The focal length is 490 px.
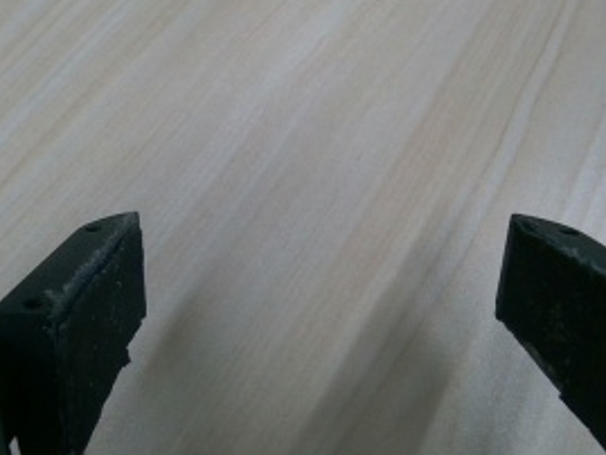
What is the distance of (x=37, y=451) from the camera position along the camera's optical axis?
0.215 feet

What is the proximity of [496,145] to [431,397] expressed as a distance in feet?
0.243

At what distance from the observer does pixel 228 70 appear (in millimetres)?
146

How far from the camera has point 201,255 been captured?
0.124 m

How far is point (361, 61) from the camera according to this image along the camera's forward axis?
0.497ft

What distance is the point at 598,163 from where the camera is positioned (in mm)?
144

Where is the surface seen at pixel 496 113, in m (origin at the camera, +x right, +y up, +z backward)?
(0.058, 0.034, -0.148)

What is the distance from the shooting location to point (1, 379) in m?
0.063

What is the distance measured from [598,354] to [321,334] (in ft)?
0.196

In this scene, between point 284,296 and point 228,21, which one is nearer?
point 284,296

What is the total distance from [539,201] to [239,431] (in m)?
0.099

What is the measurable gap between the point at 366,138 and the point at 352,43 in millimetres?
35

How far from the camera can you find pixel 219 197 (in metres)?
0.131

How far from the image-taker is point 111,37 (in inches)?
5.80

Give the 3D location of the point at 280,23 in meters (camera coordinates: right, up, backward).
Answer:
(-0.007, 0.066, -0.155)

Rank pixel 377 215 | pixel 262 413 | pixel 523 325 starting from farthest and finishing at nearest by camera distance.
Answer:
pixel 377 215, pixel 262 413, pixel 523 325

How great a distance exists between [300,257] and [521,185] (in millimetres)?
66

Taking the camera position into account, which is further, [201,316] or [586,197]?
[586,197]

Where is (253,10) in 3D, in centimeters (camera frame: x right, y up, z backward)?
(-1.6, 7.1, -15.6)

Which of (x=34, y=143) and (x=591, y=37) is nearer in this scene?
(x=34, y=143)

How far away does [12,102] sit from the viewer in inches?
5.32

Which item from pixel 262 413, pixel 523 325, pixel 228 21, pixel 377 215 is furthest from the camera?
pixel 228 21

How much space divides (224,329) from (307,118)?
65 millimetres
